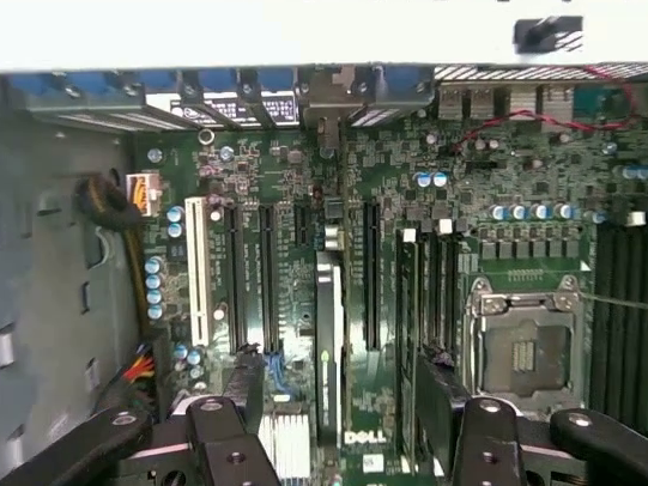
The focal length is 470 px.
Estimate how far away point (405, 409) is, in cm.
29.4
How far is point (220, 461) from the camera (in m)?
0.08
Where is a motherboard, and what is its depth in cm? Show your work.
Position in the image: (443, 231)
Opposite edges: (148, 310), (599, 273)
Apparent span = √((599 - 148)² + (310 - 273)²) = 453 px
Real span ≈ 27.6 cm
Depth = focal length · real span / apparent span = 470 · 27.6 / 453 = 28.6 cm
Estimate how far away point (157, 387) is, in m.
0.27
